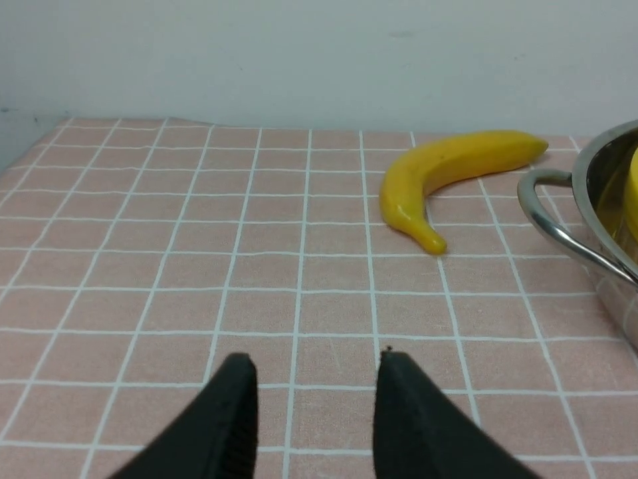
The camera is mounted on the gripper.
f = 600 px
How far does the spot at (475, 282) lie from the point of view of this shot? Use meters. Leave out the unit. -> 0.376
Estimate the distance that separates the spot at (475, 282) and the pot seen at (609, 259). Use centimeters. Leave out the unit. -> 9.4
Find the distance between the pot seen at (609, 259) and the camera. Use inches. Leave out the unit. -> 11.6
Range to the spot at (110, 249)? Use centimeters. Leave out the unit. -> 40.0
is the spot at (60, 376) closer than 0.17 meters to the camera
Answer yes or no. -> No.
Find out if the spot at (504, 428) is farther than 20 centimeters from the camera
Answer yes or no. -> Yes.
